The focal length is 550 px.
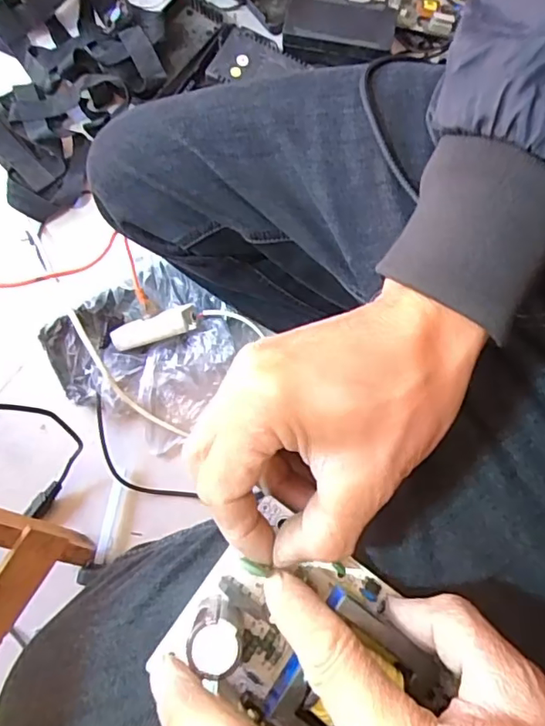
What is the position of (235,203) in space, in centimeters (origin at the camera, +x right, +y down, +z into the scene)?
(-2.9, -12.6, 42.0)

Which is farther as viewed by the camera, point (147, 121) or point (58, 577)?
point (58, 577)

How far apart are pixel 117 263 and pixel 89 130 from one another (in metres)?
0.234

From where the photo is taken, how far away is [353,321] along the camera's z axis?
23.2 cm

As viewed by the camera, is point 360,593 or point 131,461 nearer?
point 360,593

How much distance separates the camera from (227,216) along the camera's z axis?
0.423m

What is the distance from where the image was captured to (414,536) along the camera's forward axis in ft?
0.914

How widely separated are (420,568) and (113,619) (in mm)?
149

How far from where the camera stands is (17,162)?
2.507 ft

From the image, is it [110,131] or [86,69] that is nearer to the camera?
[110,131]

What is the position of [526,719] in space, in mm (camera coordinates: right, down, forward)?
(82, 114, 187)

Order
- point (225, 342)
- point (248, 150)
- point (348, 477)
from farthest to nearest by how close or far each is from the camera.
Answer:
1. point (225, 342)
2. point (248, 150)
3. point (348, 477)

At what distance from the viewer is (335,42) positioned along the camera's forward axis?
2.587 ft

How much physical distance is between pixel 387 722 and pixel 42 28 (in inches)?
38.18

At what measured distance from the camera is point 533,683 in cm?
19.6

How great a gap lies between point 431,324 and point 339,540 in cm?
9.5

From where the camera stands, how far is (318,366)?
0.214 meters

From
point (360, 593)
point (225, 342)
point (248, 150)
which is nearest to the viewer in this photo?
point (360, 593)

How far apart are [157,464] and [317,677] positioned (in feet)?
1.853

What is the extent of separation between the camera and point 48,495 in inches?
28.09

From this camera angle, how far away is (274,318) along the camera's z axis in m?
0.552

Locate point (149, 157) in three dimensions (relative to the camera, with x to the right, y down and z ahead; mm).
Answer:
(-99, -165, 427)

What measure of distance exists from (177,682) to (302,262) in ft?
1.006
